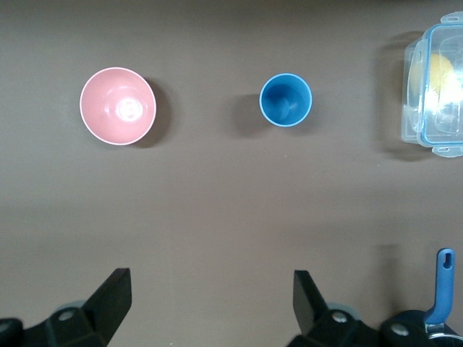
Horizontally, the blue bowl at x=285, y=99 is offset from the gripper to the right.
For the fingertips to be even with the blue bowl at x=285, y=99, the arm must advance 391mm.
